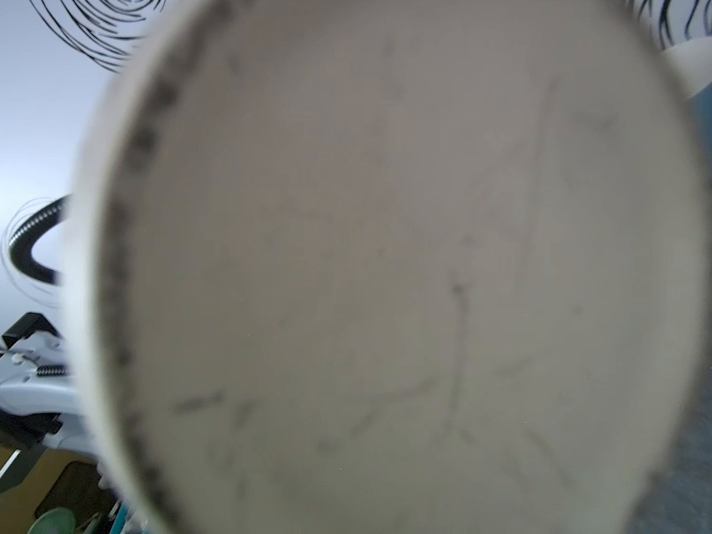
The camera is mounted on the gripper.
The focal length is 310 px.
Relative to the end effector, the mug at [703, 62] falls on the right.
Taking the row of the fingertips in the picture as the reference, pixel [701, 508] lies below it.
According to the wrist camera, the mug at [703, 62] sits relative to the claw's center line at 10.1 centimetres up.
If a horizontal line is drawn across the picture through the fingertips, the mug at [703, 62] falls above it.
